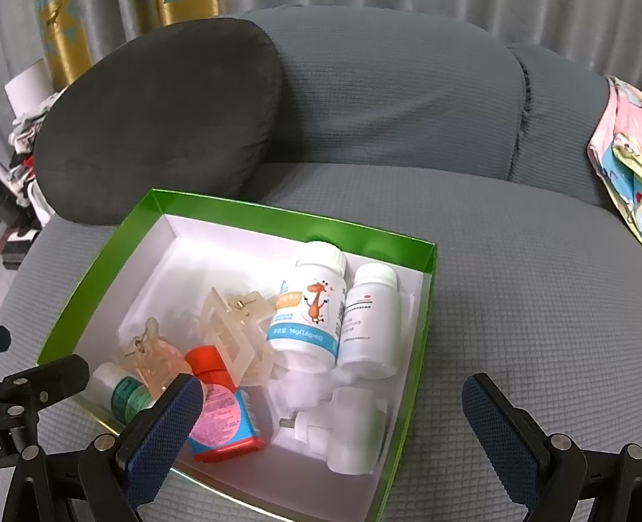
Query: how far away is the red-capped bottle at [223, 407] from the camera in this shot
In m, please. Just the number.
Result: 0.181
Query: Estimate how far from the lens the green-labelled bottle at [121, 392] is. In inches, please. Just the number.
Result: 7.1
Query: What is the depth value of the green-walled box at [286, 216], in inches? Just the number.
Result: 9.7
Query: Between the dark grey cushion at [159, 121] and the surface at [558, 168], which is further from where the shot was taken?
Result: surface at [558, 168]
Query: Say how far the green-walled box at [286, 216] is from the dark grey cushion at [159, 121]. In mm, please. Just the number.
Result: 200
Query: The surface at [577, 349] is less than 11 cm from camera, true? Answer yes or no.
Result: No
